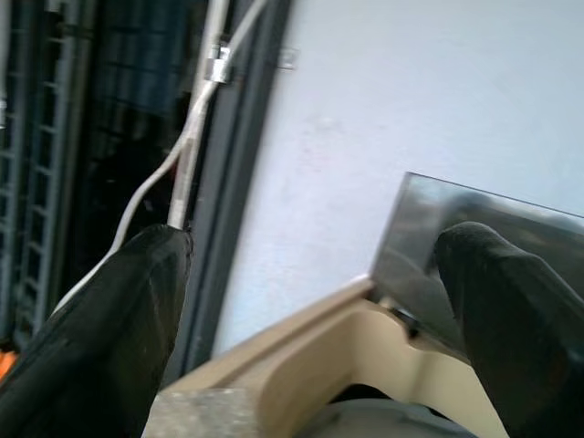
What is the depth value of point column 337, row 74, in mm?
576 mm

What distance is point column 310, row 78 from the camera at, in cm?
59.8 cm

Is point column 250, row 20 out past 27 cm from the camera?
yes

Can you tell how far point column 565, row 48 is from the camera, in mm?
421 mm

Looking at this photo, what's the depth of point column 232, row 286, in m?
0.730 m

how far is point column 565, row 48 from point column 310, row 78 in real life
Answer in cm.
33.2 cm

